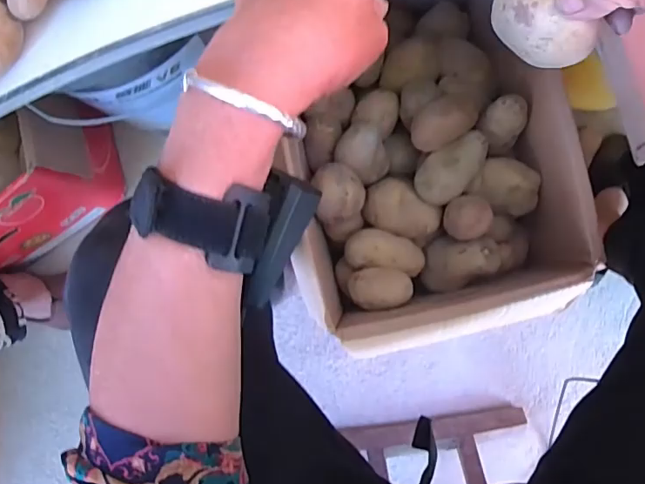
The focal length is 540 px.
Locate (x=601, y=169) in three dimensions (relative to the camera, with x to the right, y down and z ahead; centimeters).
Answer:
(37.9, -10.0, 65.4)

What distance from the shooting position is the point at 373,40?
23.9cm

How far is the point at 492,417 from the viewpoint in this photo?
686mm

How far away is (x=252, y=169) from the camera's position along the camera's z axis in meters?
0.217

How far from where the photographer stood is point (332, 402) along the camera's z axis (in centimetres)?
73.0

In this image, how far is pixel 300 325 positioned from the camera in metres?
0.738

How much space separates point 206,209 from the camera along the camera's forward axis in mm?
209

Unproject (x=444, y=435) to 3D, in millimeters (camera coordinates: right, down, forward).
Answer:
(154, 267, 687)

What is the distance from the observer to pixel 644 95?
309 mm

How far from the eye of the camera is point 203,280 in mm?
218

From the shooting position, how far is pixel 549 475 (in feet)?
1.287
